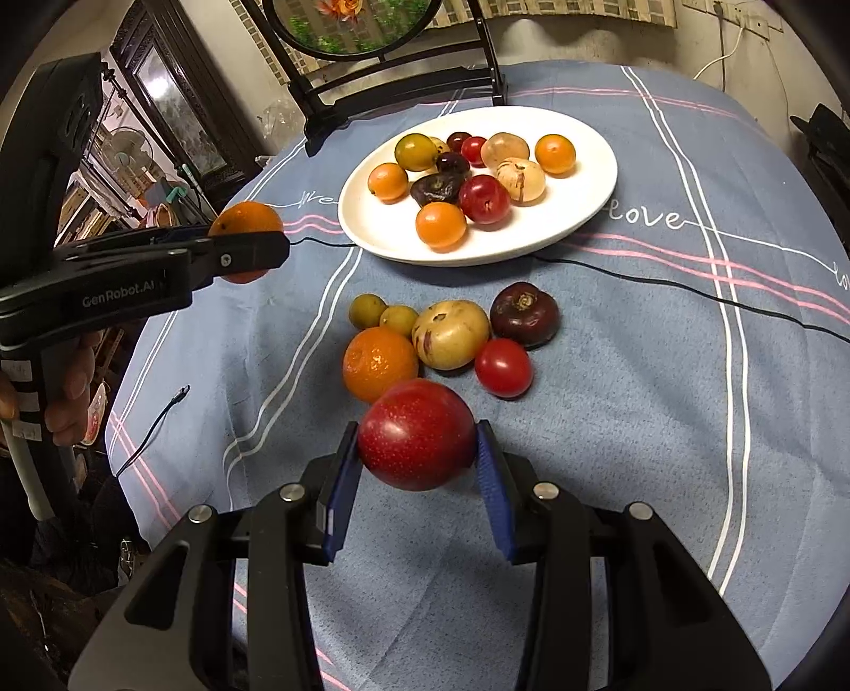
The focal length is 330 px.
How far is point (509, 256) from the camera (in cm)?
19.9
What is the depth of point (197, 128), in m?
1.062
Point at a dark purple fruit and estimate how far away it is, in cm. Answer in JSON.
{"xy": [524, 313], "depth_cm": 17.8}
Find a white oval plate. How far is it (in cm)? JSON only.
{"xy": [382, 229], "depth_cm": 27.5}
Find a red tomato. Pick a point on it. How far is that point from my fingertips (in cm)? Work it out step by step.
Where the fingertips would meet: pixel (423, 437), depth ≈ 12.9 cm
Red tomato: pixel (503, 363), depth ≈ 16.2 cm
Ahead = object depth - fingertip depth = 16.2 - 12.9 = 3.3 cm
Right of the fingertips ≈ 4.1 cm
Down from the fingertips ≈ -2.8 cm
Straight-line distance = √(ahead² + right² + down²) = √(3.3² + 4.1² + (-2.8)²) = 6.0 cm
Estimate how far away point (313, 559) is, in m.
0.062
